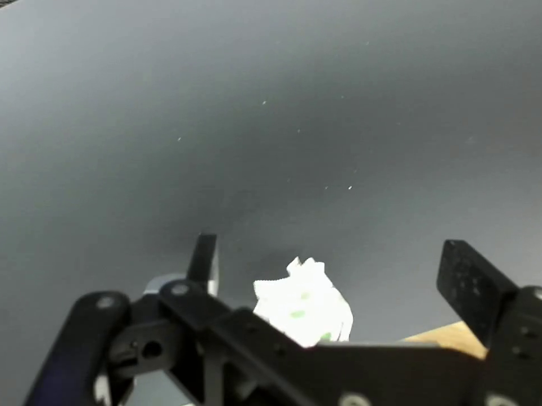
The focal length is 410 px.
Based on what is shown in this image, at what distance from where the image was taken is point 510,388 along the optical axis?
0.07 m

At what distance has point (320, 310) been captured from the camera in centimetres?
45.6

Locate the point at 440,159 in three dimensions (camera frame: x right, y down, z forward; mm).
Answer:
(241, -61, 601)

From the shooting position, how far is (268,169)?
0.58m

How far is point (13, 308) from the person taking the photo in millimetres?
645

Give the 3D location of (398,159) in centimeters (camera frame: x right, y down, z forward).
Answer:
(18.0, -6.1, 59.4)

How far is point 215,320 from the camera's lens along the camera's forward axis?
9.6 centimetres

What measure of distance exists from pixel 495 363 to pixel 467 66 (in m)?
0.55

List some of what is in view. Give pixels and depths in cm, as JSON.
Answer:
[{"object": "cloth", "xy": [304, 301], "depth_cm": 44.6}]

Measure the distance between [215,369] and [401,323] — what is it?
2.328ft

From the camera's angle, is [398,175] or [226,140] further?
[398,175]

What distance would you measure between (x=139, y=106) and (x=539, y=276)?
0.70m

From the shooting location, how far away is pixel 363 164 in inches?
23.26

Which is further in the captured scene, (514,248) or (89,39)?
(514,248)

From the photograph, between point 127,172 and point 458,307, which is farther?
point 127,172

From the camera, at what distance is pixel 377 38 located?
0.52 meters

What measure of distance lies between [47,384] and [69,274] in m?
0.61

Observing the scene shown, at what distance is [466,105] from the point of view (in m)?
0.57
